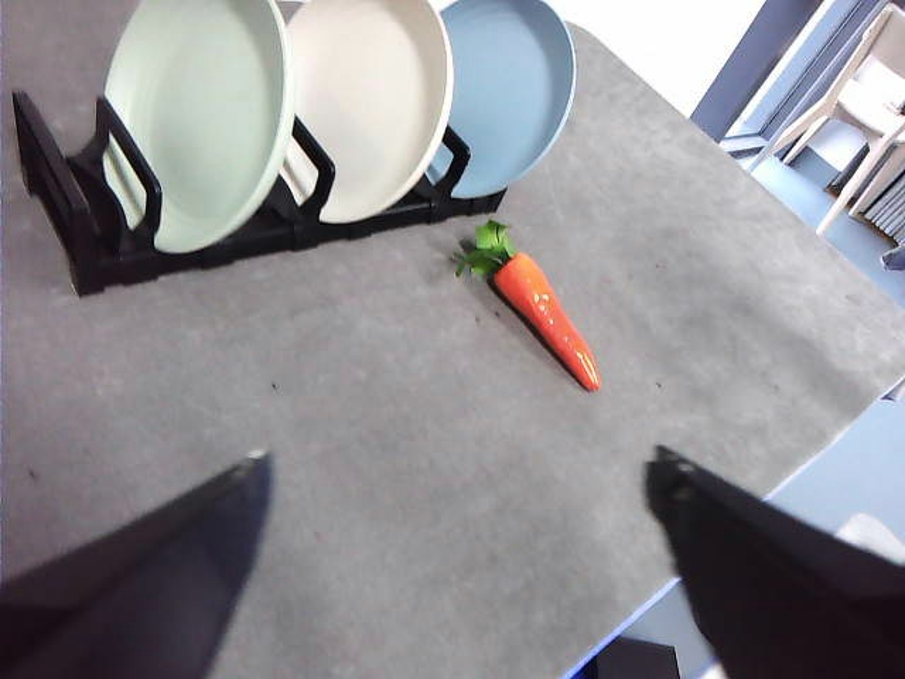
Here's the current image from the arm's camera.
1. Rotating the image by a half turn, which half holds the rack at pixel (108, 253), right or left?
Right
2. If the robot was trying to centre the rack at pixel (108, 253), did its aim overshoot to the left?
No
